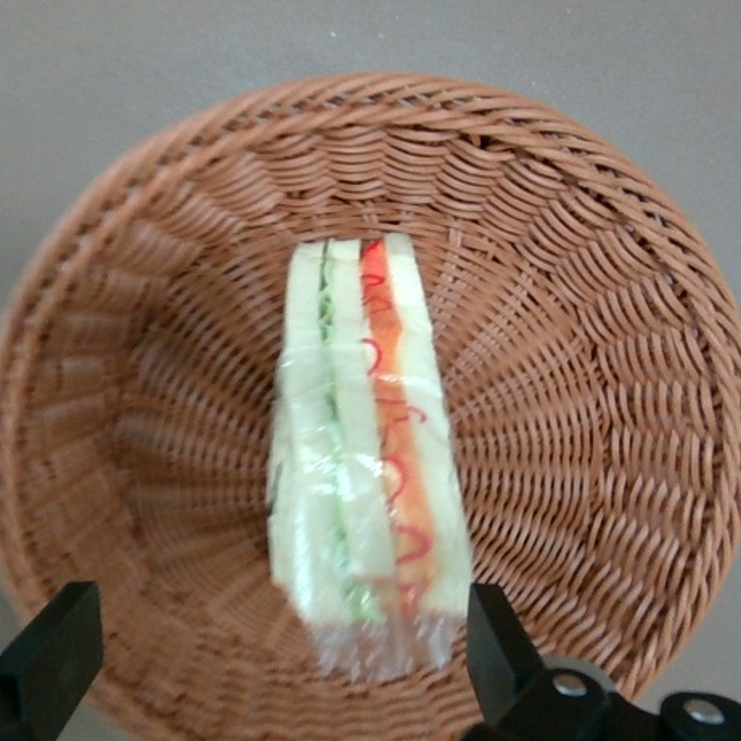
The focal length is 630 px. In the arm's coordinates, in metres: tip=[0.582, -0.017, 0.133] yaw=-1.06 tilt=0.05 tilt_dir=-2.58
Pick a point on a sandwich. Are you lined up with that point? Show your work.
Sandwich: pixel (368, 466)
Where the gripper would land: (289, 593)
Error right in the image ≈ 0.022 m
Error up in the image ≈ 0.028 m
Image right, in the arm's axes = (cos(yaw), sin(yaw)) = (cos(-1.06), sin(-1.06)) = (0.489, -0.872)
Image up, in the arm's axes = (-sin(yaw), cos(yaw)) = (0.872, 0.489)
Move = error right * image right + error up * image up = 0.022 * (0.489, -0.872) + 0.028 * (0.872, 0.489) = (0.035, -0.005) m
New position = tip + move = (0.582, -0.017) + (0.035, -0.005) = (0.617, -0.022) m
Distance to move = sqrt(0.035^2 + (-0.005)^2) = 0.035 m
Lined up (within 0.02 m)? 0.035 >= 0.02, so no
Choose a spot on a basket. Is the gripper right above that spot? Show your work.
Basket: pixel (589, 320)
Where the gripper would land: (289, 593)
Error right in the image ≈ 0.120 m
Error up in the image ≈ 0.059 m
Image right, in the arm's axes = (cos(yaw), sin(yaw)) = (cos(-1.06), sin(-1.06)) = (0.489, -0.872)
Image up, in the arm's axes = (-sin(yaw), cos(yaw)) = (0.872, 0.489)
Move = error right * image right + error up * image up = 0.120 * (0.489, -0.872) + 0.059 * (0.872, 0.489) = (0.110, -0.076) m
New position = tip + move = (0.582, -0.017) + (0.110, -0.076) = (0.692, -0.093) m
Distance to move = sqrt(0.110^2 + (-0.076)^2) = 0.134 m
Lined up (within 0.02 m)? 0.134 >= 0.02, so no
